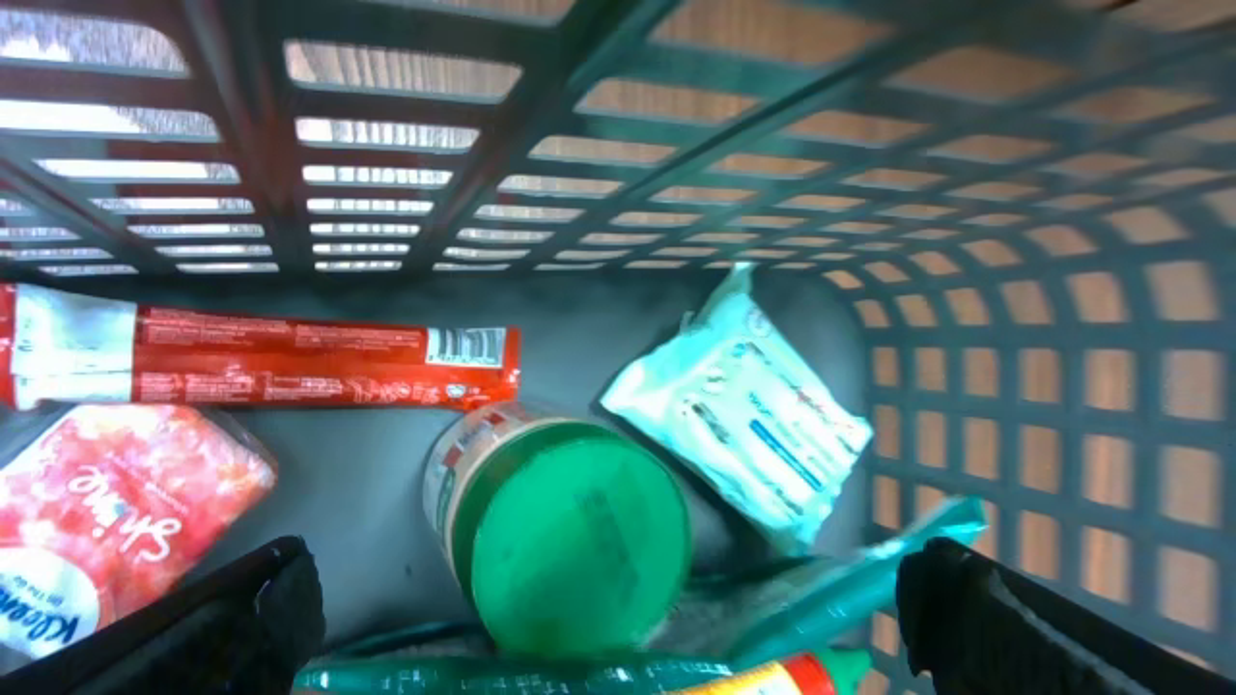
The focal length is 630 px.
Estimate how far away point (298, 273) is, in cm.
20.6
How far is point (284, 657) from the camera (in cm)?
8.6
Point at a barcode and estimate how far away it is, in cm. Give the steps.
Pixel: (460, 346)
Endpoints: (427, 348), (503, 348)
Size in pixels = 503 − 427 = 76 px
Physical size ≈ 2.9 cm
Distance from the camera = focal length × physical size / size in pixels = 630 × 2.9 / 76 = 24.0 cm
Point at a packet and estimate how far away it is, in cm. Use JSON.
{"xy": [723, 394], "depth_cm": 25.7}
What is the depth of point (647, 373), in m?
0.256
